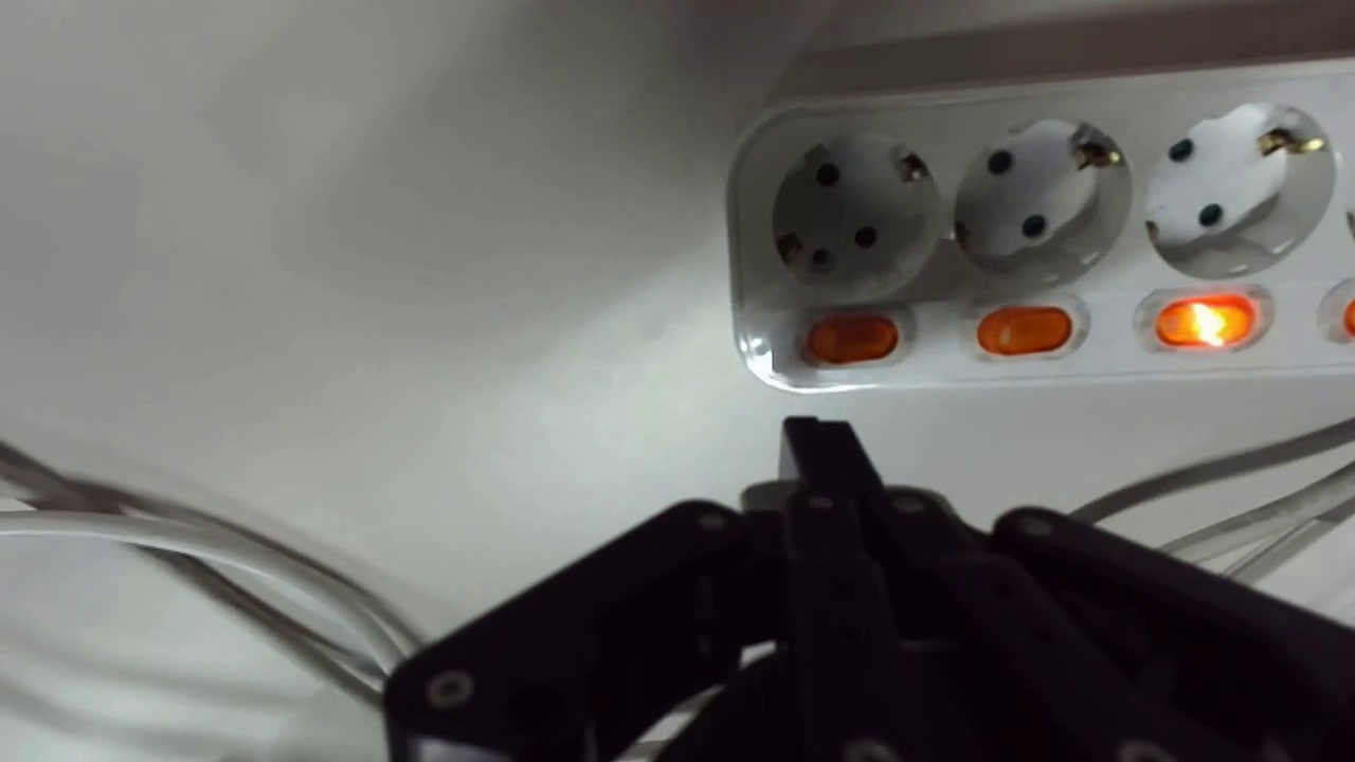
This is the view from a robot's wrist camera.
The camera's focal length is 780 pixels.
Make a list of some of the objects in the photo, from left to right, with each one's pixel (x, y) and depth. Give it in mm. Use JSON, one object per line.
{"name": "white cable", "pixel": [206, 545], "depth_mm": 263}
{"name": "gray cable", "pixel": [350, 671], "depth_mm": 293}
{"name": "gray cable", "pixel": [1092, 513], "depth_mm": 259}
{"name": "white power strip", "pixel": [1108, 203], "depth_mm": 184}
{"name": "white cable", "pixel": [1297, 512], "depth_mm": 250}

